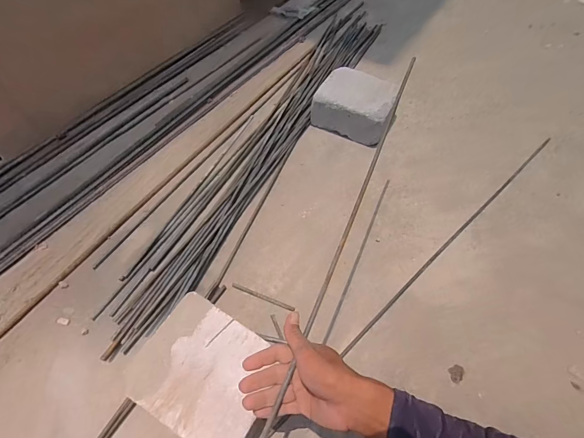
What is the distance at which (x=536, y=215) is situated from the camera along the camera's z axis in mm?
772

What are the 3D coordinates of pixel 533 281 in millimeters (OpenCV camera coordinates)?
(513, 132, 707)

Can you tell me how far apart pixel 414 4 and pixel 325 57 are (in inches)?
27.18

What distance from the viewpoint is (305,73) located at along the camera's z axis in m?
1.11

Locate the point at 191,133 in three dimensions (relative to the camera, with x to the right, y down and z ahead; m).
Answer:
(-0.279, -0.238, 0.929)

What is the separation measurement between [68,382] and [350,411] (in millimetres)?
500

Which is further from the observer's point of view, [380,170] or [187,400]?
[380,170]

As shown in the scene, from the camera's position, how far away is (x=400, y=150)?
889 millimetres

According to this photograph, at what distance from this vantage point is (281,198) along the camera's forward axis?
0.79 m

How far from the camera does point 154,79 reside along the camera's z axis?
1076 millimetres

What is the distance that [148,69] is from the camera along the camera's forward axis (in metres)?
1.08

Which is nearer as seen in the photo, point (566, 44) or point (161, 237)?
point (161, 237)

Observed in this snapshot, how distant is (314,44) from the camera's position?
121.7 centimetres

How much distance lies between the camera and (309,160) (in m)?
0.87

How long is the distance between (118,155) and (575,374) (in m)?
1.08

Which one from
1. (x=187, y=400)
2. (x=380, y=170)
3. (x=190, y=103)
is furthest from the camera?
(x=190, y=103)

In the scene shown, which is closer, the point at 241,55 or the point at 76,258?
the point at 76,258

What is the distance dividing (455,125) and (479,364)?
0.67 metres

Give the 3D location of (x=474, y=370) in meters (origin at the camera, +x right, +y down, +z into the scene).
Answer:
(0.322, 0.267, 0.588)

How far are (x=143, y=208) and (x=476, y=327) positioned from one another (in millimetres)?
745

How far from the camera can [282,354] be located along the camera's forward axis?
408mm

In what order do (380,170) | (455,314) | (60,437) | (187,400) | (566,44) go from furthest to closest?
(566,44)
(380,170)
(455,314)
(60,437)
(187,400)

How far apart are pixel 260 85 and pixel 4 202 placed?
29.73 inches
